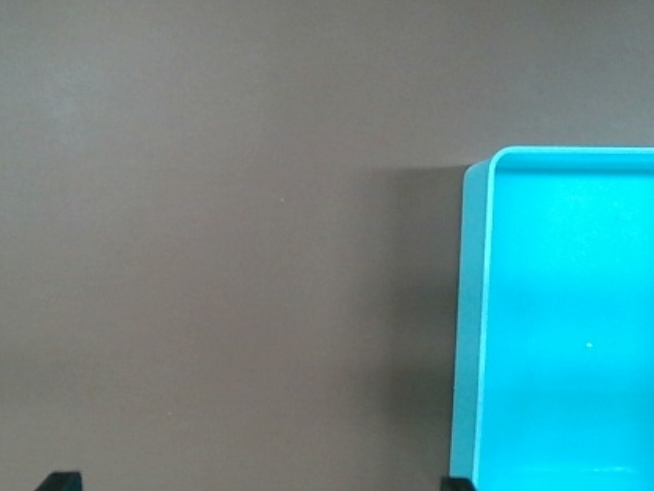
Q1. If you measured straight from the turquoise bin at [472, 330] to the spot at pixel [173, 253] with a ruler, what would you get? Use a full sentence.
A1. The direct distance between the turquoise bin at [472, 330] and the spot at pixel [173, 253] works out to 24.6 centimetres.

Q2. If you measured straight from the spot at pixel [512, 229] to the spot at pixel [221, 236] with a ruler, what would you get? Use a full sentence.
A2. The direct distance between the spot at pixel [512, 229] and the spot at pixel [221, 236] works out to 23.9 centimetres.

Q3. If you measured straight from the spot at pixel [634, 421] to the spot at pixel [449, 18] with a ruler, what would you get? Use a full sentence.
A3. The direct distance between the spot at pixel [634, 421] and the spot at pixel [449, 18] works out to 37.4 centimetres.

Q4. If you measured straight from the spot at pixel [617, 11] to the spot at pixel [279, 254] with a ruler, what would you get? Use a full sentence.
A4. The direct distance between the spot at pixel [617, 11] and the spot at pixel [279, 254] works out to 32.9 centimetres.

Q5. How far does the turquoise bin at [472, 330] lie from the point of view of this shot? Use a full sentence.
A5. The turquoise bin at [472, 330] has a depth from the camera of 44.6 centimetres.

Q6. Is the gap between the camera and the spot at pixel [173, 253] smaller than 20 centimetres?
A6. No

